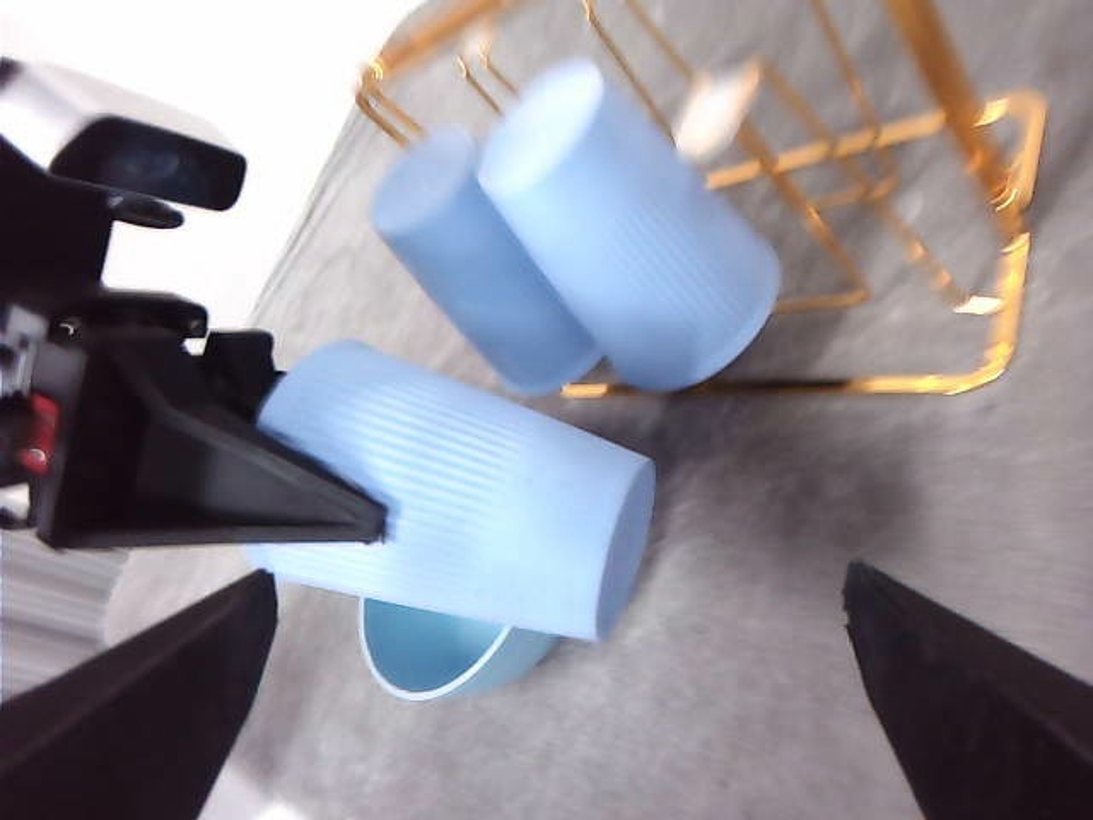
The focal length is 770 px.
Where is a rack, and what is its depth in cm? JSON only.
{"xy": [1010, 222], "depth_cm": 28.1}
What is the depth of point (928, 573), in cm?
26.2
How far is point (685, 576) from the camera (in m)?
0.33
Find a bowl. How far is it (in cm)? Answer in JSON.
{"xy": [427, 658], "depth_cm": 36.6}
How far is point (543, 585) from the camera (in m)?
0.20
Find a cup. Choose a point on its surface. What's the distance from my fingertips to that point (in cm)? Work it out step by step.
Where the fingertips would meet: at (566, 592), depth ≈ 12.3 cm
Cup: at (463, 494), depth ≈ 19.7 cm
Forward = object depth - fingertip depth = 19.7 - 12.3 = 7.4 cm
Right of the fingertips ≈ -2.6 cm
Down from the fingertips ≈ -0.7 cm
Straight-line distance = √(forward² + right² + down²) = √(7.4² + (-2.6)² + (-0.7)²) = 7.9 cm
